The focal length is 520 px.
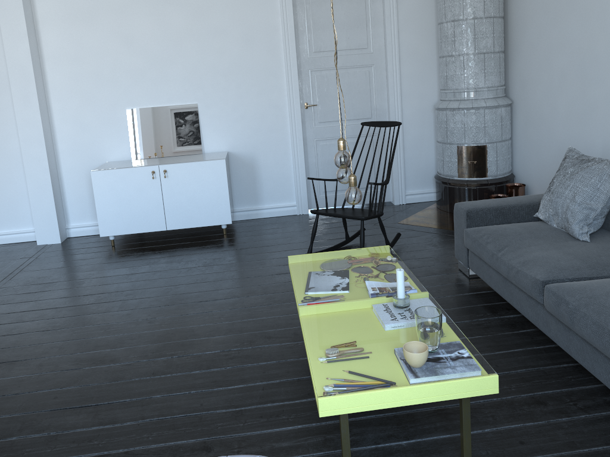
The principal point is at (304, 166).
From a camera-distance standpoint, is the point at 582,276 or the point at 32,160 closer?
the point at 582,276

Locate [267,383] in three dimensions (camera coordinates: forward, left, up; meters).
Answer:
(2.48, 0.18, -1.03)

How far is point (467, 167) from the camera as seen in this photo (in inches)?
195

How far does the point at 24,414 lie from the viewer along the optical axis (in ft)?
7.85

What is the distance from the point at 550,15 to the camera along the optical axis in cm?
428

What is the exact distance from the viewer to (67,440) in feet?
7.19

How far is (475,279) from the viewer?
3.49 meters

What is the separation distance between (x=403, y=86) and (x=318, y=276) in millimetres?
5235

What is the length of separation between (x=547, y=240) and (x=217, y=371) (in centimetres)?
197

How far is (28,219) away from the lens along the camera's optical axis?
5.26 m

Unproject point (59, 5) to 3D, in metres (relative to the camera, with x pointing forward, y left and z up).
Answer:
(4.97, 2.33, 1.53)

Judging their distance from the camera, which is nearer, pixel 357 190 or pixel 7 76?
pixel 357 190

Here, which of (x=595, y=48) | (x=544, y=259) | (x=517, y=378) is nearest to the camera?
(x=517, y=378)

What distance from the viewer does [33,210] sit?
505cm

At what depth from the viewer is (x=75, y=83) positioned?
201 inches

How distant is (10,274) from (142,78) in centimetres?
211

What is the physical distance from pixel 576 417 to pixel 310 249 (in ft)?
7.45

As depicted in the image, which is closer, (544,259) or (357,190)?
(357,190)

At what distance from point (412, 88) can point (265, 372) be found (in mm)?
3636

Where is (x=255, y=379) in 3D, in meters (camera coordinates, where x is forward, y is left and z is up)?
(2.52, 0.24, -1.03)

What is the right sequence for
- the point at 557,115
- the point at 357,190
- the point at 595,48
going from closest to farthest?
the point at 357,190
the point at 595,48
the point at 557,115

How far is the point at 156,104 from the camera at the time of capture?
521 centimetres

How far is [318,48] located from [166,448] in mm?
4048
